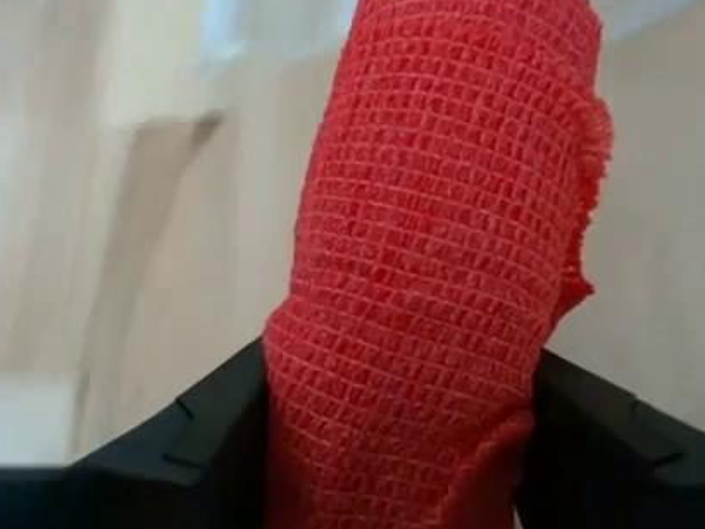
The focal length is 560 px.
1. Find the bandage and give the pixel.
(450, 216)
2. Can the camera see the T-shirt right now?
No.
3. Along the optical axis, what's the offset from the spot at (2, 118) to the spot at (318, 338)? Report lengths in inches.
-3.5 in.
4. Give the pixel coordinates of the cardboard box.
Cardboard box not visible.
